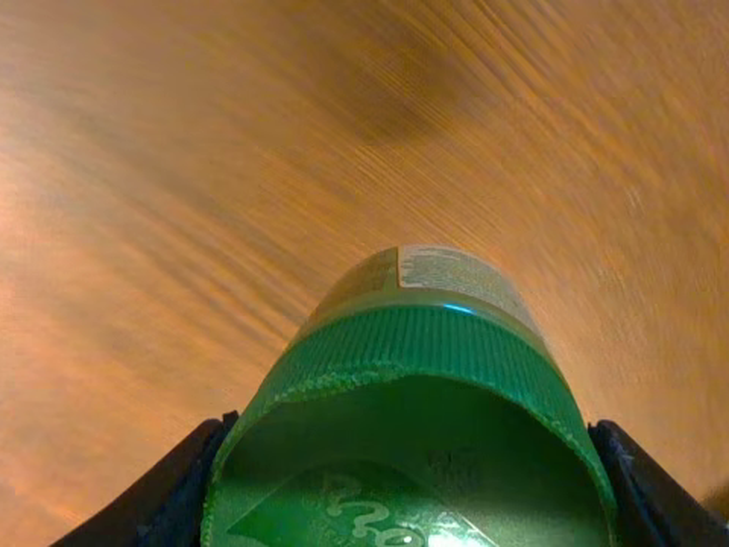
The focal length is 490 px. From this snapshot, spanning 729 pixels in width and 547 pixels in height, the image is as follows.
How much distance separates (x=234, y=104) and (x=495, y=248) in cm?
13.6

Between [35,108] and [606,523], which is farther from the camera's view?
[35,108]

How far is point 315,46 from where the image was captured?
0.21m

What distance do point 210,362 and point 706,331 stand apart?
9.91 inches

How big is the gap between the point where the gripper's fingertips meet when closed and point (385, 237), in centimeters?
14.8

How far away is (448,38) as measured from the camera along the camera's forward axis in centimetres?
20.6

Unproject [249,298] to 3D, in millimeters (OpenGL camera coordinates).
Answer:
(-56, -12, -250)

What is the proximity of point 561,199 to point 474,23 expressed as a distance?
0.09 meters

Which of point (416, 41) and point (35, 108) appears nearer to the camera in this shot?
point (416, 41)

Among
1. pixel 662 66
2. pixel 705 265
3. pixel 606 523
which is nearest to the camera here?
pixel 606 523

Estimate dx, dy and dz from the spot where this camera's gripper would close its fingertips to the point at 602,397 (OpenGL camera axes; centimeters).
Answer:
(11.6, -3.0, -15.2)

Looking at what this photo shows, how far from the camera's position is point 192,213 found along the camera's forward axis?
24.0cm

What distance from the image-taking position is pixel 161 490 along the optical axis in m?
0.07

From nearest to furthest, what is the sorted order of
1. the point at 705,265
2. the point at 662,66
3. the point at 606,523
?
the point at 606,523 < the point at 662,66 < the point at 705,265

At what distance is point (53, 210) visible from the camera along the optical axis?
247 mm

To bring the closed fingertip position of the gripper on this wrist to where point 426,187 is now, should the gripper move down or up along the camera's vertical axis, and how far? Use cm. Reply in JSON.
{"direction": "up", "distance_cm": 7.4}

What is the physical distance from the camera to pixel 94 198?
243 mm

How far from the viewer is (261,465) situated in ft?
0.23

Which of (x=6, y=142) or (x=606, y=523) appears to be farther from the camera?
(x=6, y=142)

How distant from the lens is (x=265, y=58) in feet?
0.71

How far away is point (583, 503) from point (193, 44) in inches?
8.92

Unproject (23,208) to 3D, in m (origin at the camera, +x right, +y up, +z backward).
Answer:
(-0.164, 0.031, -0.249)

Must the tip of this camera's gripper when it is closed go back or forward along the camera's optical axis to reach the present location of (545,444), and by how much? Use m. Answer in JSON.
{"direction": "back", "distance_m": 0.030}

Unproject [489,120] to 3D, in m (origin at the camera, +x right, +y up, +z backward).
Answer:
(0.056, 0.067, -0.214)

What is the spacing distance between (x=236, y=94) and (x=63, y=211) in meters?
0.10

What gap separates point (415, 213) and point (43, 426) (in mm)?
238

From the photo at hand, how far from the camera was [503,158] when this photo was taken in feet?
0.71
